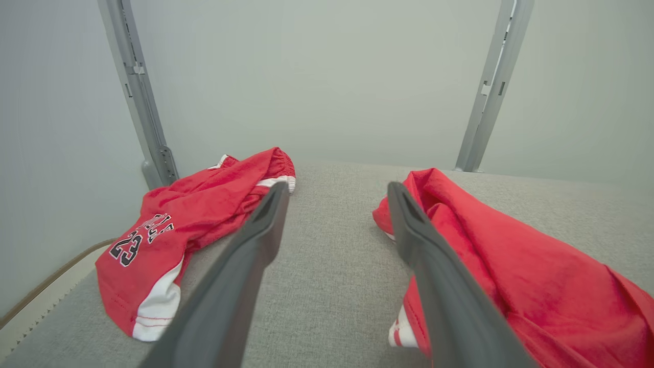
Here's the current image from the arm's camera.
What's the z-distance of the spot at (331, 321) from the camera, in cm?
The depth is 21.1 centimetres.
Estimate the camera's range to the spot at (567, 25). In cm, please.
I'd estimate 56.4 centimetres.
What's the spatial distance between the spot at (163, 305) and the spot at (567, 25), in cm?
Somewhere around 93.5 centimetres.
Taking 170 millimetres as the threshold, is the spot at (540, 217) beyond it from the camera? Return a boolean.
true
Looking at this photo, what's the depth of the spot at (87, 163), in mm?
Somewhere near 539 millimetres.
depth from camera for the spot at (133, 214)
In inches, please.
Roughly 26.7 inches from the viewpoint.
